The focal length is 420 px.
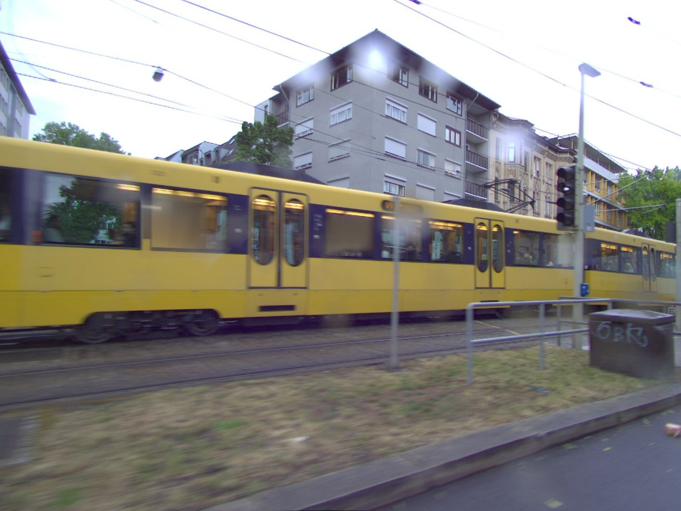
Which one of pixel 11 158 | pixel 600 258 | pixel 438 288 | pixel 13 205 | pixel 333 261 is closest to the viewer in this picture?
pixel 11 158

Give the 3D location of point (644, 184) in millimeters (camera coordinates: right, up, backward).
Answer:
(41163, 9242, -57845)

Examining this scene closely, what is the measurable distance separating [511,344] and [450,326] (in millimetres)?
2772

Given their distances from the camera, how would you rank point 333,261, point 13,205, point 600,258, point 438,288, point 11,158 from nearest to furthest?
point 11,158 → point 13,205 → point 333,261 → point 438,288 → point 600,258

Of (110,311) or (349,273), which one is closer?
(110,311)

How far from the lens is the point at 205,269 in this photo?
8346 mm

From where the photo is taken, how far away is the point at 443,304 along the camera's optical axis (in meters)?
12.1

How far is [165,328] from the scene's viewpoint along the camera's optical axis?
8.32 meters

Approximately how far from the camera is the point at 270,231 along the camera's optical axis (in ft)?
38.4

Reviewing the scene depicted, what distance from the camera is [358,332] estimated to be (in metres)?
10.4

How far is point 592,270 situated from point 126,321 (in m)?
16.7

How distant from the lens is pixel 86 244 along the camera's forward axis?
722 cm

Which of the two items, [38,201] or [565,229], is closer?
[38,201]

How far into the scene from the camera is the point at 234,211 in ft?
28.6

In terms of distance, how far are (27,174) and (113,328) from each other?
9.68 ft

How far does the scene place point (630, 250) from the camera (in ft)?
62.9

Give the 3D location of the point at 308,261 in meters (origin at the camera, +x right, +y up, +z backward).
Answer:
(-0.73, -0.13, -9.64)

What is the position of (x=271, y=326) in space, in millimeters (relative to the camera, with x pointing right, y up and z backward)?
(-1593, -1578, -9644)

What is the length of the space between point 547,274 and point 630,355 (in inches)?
404

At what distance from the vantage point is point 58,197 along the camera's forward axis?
23.3ft

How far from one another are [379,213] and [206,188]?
4.49 meters

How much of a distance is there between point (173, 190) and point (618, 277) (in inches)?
702
